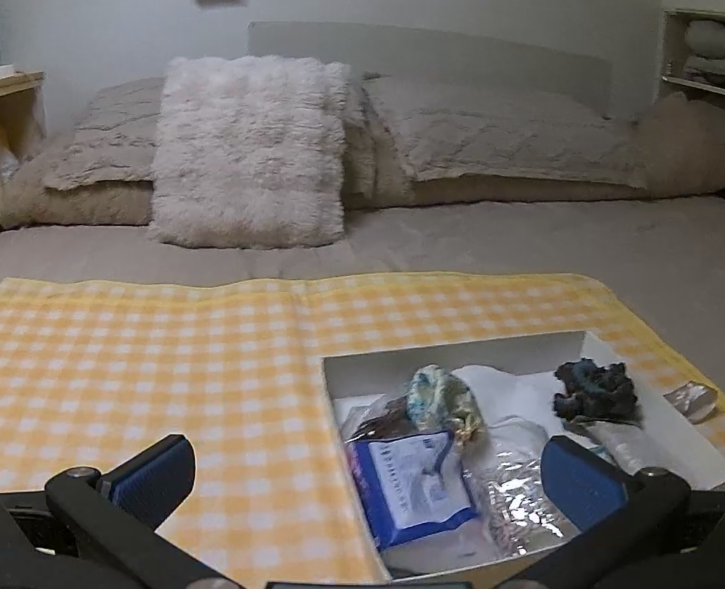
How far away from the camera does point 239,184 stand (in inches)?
34.17

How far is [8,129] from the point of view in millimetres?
1068

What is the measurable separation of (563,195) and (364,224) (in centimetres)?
52.2

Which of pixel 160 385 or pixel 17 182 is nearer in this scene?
pixel 160 385

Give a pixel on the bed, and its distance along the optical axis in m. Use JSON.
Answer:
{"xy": [721, 262], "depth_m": 0.917}

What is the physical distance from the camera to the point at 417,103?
1171 millimetres

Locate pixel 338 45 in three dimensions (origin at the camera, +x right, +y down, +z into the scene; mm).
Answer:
(-65, -658, 1280)

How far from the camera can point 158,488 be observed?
11.3 cm

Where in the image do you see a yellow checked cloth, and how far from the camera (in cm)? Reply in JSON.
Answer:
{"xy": [86, 338], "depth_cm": 59.2}

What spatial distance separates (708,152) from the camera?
129.8 cm

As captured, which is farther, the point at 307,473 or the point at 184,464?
the point at 307,473

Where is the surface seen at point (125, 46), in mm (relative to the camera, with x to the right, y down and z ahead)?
(-601, -637, 1135)

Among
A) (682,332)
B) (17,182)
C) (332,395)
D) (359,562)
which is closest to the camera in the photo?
(359,562)

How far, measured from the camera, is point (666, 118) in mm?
1396

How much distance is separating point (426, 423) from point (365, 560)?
134 mm

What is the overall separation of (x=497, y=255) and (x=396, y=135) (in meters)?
0.40

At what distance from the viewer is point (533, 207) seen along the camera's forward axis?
1.15 meters

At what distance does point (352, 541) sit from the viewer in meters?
0.36

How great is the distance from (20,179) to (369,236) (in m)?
0.71
